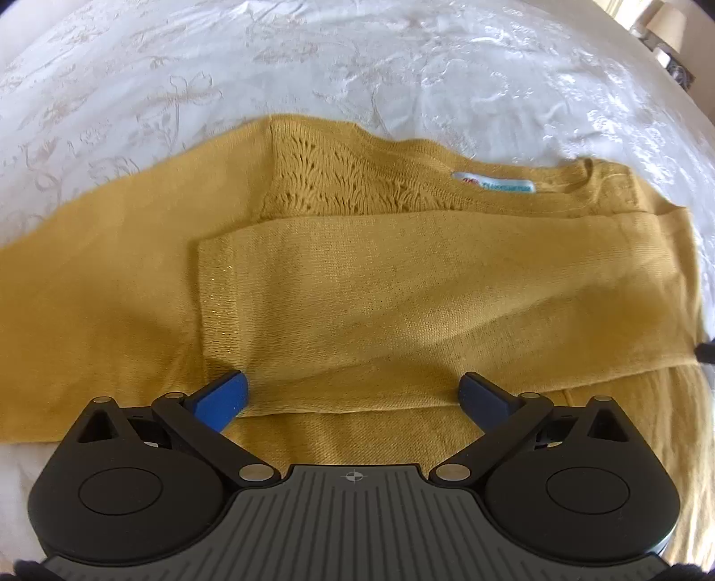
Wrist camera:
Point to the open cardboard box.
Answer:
no open cardboard box visible
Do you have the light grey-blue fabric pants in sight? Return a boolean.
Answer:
false
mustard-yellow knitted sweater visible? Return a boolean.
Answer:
true
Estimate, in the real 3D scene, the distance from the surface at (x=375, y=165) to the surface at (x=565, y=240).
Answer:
around 0.123 m
